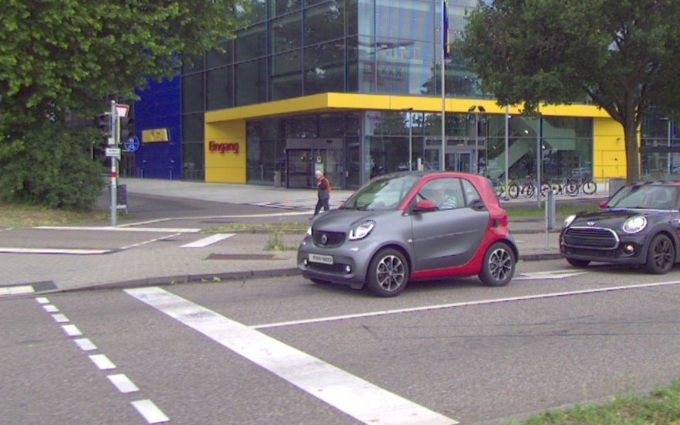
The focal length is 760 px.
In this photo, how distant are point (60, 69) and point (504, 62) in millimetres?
16824

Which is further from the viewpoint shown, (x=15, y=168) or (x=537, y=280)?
(x=15, y=168)

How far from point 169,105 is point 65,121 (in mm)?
35985

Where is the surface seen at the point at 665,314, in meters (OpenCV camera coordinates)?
(3.41, 1.02, 8.21)

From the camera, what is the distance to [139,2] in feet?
90.0

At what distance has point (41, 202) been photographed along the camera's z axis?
2512cm

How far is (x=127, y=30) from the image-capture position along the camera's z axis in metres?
23.8

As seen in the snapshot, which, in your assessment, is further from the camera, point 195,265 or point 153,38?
point 153,38

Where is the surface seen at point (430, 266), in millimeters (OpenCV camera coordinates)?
(1138, 661, 9823)

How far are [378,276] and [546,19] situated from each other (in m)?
17.3

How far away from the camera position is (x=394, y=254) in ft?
31.2

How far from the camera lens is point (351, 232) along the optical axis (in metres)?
9.55

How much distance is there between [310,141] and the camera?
145 ft

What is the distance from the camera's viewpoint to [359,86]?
134ft

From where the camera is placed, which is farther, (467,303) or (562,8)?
(562,8)

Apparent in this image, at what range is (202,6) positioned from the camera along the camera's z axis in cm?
2626

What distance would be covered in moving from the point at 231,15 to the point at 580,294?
1988 centimetres

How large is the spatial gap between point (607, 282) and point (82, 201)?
20934 mm

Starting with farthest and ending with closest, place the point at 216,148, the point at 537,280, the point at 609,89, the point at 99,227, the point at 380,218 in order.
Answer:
the point at 216,148 > the point at 609,89 > the point at 99,227 > the point at 537,280 > the point at 380,218

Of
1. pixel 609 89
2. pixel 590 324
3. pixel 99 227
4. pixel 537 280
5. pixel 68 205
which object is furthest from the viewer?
pixel 609 89

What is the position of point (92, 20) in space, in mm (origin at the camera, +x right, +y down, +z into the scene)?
(-7717, -5738, 23075)

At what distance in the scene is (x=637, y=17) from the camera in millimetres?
27806

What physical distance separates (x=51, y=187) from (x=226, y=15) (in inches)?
328
